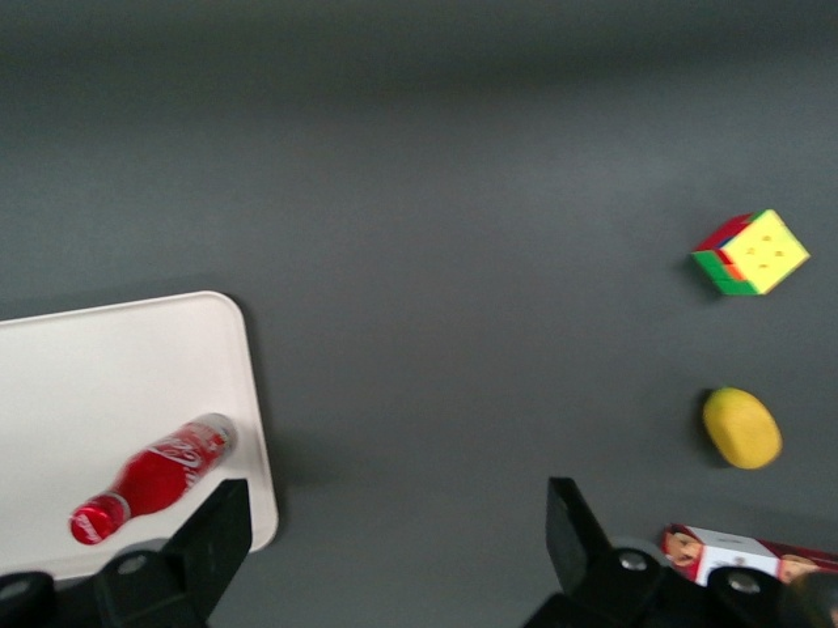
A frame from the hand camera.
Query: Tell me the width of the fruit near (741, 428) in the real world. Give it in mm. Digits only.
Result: 59
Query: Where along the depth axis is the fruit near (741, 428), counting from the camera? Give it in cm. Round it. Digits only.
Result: 47
